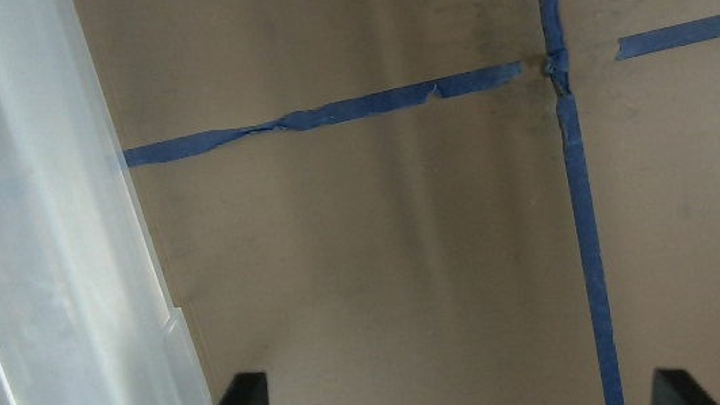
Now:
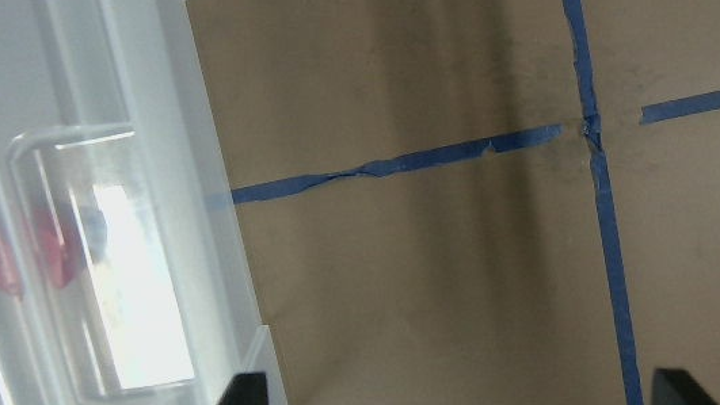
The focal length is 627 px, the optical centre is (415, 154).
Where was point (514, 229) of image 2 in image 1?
[466, 189]
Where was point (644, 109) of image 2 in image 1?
[622, 40]
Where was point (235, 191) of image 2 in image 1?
[128, 152]
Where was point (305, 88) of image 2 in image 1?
[205, 24]
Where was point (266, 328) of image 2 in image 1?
[179, 311]
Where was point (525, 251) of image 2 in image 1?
[480, 214]
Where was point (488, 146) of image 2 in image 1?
[433, 91]
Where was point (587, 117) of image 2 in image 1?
[552, 52]
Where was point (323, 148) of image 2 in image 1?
[232, 97]
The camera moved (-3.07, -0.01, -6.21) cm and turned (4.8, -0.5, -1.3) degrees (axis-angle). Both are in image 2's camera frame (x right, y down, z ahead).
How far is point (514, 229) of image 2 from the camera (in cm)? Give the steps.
Same point in image 1: (466, 189)
Lens distortion: small
With the camera's turn undone = (466, 189) rotated by (-4.8, 0.5, 1.3) degrees = (471, 243)
Disparity in x = 471 − 514 = -43 px
Pixels from centre = 471 − 415 = 56 px
Depth = (focal length × move right − pixels from centre × move ahead) / disparity = (627 × (-3.07) − 56 × (-6.21)) / (-43) = (-1924.89 − (-347.76)) / (-43) = -1577.13 / (-43) = 36.7 cm
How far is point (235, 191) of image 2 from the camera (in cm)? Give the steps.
Same point in image 1: (128, 152)
Lens distortion: small
With the camera's turn undone = (128, 152) rotated by (-4.8, 0.5, 1.3) degrees = (133, 198)
Disparity in x = 133 − 235 = -102 px
Pixels from centre = 133 − 415 = -282 px
Depth = (focal length × move right − pixels from centre × move ahead) / disparity = (627 × (-3.07) − (-282) × (-6.21)) / (-102) = (-1924.89 − 1751.22) / (-102) = -3676.11 / (-102) = 36.0 cm
